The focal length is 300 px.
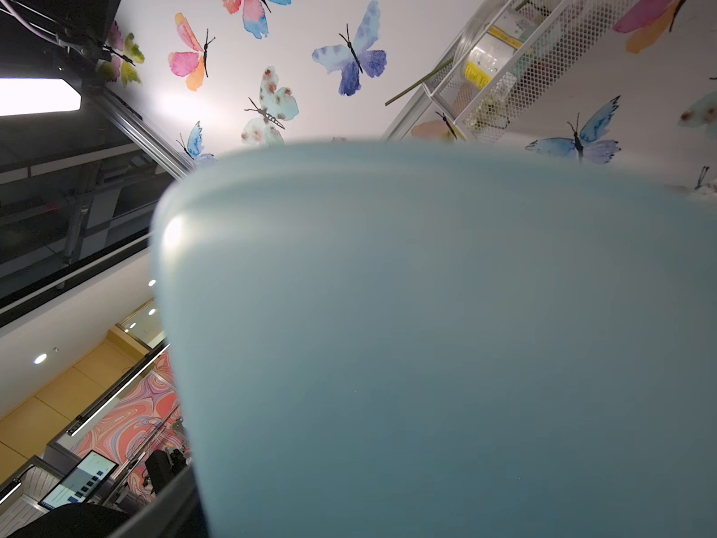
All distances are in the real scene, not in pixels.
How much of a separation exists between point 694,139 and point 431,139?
41.0 centimetres

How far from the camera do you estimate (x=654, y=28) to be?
425 mm

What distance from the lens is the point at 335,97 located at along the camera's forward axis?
577mm

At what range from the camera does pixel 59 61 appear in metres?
0.600

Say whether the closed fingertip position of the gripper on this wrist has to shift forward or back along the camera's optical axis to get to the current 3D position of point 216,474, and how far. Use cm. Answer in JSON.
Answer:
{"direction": "back", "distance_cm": 3.5}

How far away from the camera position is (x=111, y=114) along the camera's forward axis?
682 mm

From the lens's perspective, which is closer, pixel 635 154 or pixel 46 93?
pixel 635 154

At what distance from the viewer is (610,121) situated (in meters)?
0.485

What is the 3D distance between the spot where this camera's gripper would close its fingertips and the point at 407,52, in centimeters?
58.7

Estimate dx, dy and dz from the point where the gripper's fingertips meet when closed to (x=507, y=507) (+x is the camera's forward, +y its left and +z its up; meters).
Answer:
(-0.042, -0.024, 0.010)

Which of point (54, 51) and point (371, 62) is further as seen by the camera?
point (54, 51)

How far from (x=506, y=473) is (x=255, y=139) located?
70.7 centimetres

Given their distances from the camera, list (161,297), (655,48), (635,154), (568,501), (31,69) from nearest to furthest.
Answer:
(568,501) → (161,297) → (655,48) → (635,154) → (31,69)

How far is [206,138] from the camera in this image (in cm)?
67.3

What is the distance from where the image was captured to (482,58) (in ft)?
1.179

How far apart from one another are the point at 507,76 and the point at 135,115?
772 millimetres

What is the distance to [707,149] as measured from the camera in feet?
1.520

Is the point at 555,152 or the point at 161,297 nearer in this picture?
the point at 161,297

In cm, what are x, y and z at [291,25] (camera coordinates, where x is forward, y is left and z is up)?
(54.6, 12.1, 41.2)

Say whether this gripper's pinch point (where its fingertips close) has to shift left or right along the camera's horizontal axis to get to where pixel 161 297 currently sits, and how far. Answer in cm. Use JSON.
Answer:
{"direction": "left", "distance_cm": 5.3}

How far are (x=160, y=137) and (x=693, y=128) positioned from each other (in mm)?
1017

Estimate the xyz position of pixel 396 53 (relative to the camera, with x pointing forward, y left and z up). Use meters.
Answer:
(0.523, -0.067, 0.352)

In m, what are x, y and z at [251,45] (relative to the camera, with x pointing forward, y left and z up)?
(0.576, 0.205, 0.399)

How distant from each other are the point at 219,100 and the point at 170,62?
12.1 centimetres

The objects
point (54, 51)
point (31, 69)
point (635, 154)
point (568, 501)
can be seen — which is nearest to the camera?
point (568, 501)

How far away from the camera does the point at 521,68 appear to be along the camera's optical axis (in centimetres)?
34.0

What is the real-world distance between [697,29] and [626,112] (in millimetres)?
113
